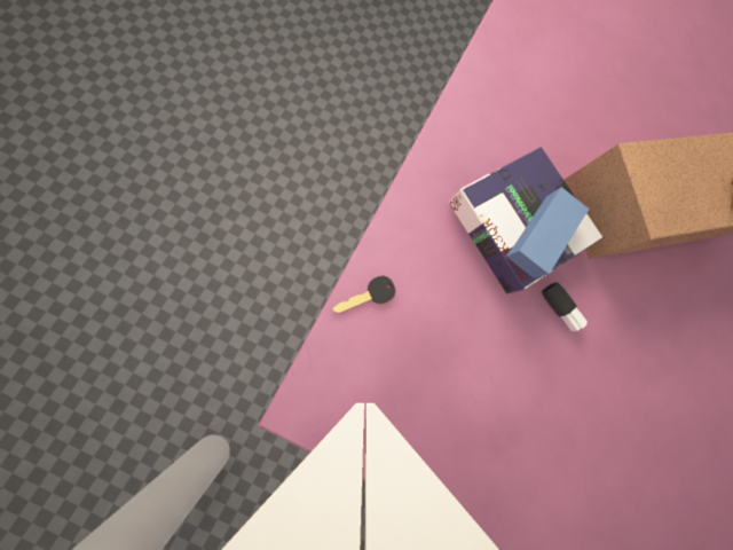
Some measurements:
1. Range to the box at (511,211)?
around 25.2 centimetres
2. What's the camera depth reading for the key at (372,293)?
around 24.5 centimetres
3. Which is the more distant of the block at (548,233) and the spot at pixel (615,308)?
the spot at pixel (615,308)
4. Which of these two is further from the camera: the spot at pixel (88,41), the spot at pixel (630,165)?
the spot at pixel (88,41)
